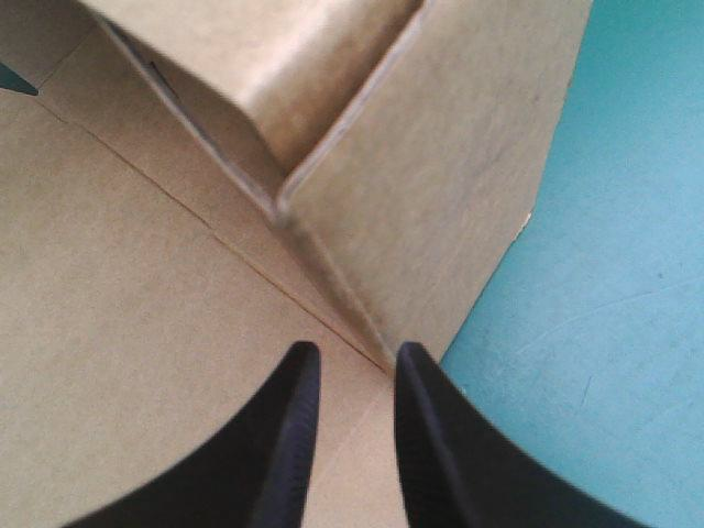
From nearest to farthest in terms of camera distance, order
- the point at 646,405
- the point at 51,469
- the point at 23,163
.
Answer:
1. the point at 646,405
2. the point at 51,469
3. the point at 23,163

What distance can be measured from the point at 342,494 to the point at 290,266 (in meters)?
0.10

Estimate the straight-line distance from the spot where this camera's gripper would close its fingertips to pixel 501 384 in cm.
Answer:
12.6

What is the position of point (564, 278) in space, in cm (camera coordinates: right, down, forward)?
(9.2, 1.7, 23.5)

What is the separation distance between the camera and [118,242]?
28.3 cm

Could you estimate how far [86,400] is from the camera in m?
0.26

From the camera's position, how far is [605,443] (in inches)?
8.42

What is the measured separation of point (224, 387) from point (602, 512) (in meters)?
0.21

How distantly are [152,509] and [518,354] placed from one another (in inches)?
7.63

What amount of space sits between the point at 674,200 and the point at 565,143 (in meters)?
0.05

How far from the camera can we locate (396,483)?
0.735 ft

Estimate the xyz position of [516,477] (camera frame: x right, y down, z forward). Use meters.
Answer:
(0.021, 0.031, 0.071)

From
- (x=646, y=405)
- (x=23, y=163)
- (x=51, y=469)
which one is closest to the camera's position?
(x=646, y=405)

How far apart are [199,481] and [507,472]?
40 millimetres

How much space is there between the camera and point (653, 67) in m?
0.26

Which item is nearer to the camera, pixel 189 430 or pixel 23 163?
pixel 189 430

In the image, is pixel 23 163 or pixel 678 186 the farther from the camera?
pixel 23 163

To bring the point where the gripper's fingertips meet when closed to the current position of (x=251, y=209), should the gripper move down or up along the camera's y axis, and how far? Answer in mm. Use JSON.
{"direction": "up", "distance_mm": 47}

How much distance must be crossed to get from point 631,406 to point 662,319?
0.123ft

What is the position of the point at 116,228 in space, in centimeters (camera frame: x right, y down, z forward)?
(-12.3, -0.5, 28.7)

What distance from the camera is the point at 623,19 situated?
0.27 meters

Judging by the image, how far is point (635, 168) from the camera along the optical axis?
243 mm

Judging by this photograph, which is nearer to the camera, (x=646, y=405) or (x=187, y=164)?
(x=646, y=405)

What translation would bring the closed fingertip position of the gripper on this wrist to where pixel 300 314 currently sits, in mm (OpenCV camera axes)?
(-25, 3, 131)

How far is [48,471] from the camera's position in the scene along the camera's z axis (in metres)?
0.26

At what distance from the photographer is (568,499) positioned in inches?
2.59

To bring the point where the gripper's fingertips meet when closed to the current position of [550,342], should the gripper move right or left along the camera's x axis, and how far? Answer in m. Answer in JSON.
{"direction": "right", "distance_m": 0.082}
